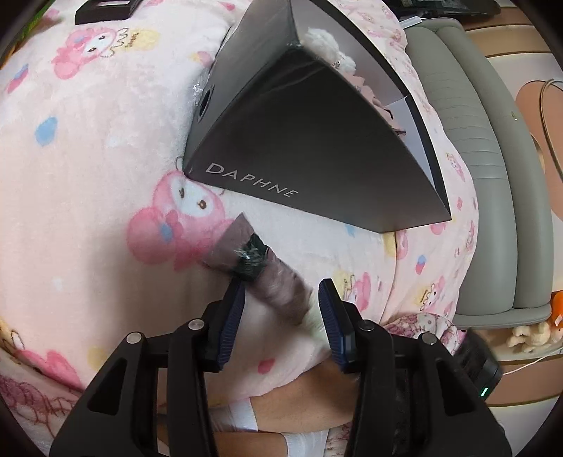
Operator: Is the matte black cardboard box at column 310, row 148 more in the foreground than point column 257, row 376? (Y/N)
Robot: Y
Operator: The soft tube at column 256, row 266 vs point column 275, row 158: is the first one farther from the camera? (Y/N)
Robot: Y
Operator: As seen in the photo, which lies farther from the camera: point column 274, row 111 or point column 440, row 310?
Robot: point column 440, row 310
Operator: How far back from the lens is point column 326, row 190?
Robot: 15 centimeters
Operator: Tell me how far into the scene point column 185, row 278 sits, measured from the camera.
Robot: 12 centimeters
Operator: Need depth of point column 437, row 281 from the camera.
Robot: 33 centimeters
